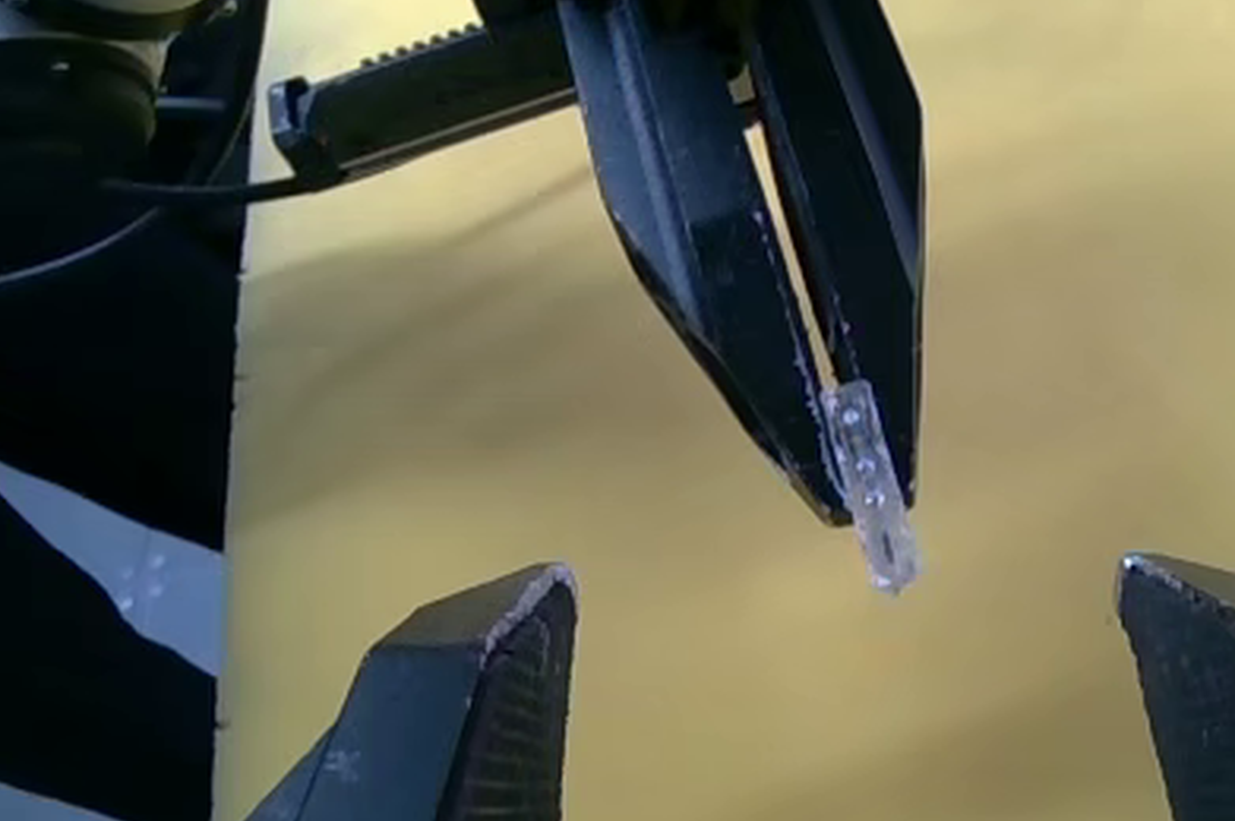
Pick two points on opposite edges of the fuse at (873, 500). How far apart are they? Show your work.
Real size ≈ 2.0 cm
Endpoints: (839, 386), (900, 589)
Apparent size = √((900 − 839)² + (589 − 386)²) = 212 px
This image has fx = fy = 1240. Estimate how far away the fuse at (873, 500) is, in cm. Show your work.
Distance from the camera = focal length × real size / apparent size = 1240 × 2.0 / 212 = 11.7 cm
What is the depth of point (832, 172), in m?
0.128
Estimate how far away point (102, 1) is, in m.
0.256
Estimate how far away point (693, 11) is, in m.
0.136
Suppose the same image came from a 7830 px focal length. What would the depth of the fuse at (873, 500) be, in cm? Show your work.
Distance from the camera = focal length × real size / apparent size = 7830 × 2.0 / 212 = 73.9 cm
